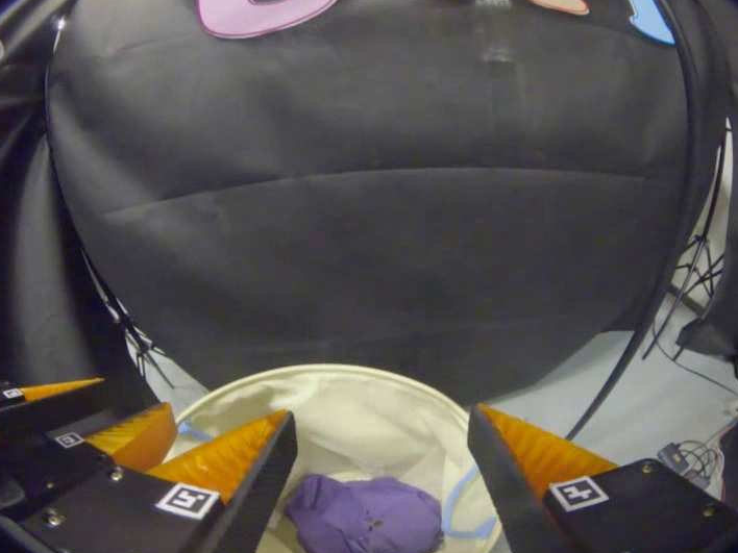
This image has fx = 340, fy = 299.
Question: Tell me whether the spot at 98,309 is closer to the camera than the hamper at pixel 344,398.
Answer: No.

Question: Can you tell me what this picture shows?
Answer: Black gripper fingers with orange tips and square printed markers reach over a cream-colored basket holding a crumpled purple cloth, with a large black sheet hanging behind it.

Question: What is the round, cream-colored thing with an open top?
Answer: It looks like a fabric hamper or storage basket.

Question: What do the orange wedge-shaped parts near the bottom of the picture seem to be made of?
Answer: They look like they are made of a ribbed, slightly translucent plastic or rubber.

